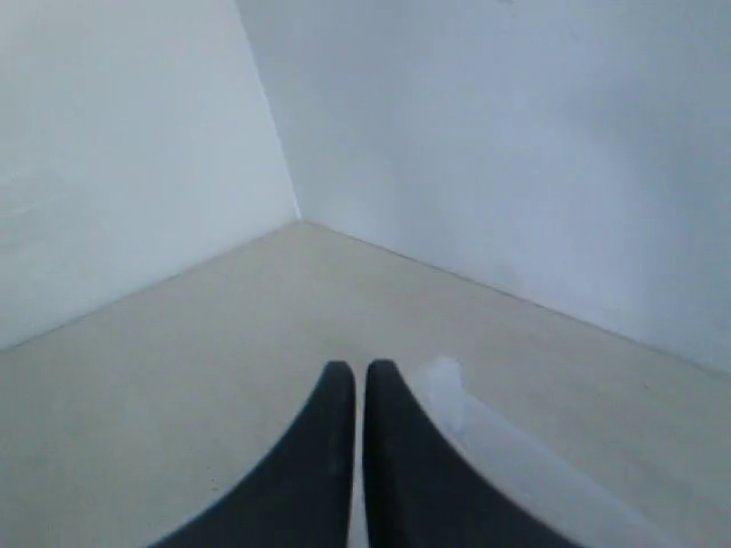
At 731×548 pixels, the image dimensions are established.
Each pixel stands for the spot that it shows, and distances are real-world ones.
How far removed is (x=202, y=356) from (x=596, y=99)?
1.647ft

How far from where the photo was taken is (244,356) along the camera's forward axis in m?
0.654

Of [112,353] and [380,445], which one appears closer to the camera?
[380,445]

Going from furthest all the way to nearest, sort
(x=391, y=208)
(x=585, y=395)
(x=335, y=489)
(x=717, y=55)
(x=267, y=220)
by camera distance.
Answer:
(x=267, y=220), (x=391, y=208), (x=585, y=395), (x=717, y=55), (x=335, y=489)

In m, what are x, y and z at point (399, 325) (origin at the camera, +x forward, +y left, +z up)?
(0.657, -0.041, -0.089)

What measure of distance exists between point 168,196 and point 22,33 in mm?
284

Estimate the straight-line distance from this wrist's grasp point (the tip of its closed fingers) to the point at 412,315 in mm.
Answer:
557

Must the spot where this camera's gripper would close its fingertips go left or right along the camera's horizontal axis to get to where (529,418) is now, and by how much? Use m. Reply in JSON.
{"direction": "right", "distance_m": 0.144}

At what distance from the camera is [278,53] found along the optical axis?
853 millimetres

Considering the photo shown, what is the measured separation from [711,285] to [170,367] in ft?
1.841

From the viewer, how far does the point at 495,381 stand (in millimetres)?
540

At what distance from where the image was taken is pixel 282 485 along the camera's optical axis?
0.073 meters

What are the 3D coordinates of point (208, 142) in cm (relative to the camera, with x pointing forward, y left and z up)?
(90.6, 24.9, 17.3)

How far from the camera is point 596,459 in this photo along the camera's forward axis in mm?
441

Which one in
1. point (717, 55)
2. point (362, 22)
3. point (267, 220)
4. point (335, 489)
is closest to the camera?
point (335, 489)

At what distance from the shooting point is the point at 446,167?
0.664m

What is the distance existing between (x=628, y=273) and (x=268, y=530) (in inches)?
20.93

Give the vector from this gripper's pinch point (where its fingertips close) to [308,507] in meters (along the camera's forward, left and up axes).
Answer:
(-0.052, 0.006, 0.001)

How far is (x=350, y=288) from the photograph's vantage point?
2.509 feet

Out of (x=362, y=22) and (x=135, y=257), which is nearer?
(x=362, y=22)

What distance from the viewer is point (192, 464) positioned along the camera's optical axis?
510mm

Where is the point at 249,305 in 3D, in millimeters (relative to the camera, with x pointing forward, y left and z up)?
(774, 157, -76)

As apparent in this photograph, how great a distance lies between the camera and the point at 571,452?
0.450 m

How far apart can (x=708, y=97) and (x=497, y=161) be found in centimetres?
21.5

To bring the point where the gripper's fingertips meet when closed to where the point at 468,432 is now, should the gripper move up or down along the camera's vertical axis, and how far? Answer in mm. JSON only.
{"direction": "down", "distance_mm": 110}

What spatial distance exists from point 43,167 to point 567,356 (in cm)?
70.1

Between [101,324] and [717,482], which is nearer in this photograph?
[717,482]
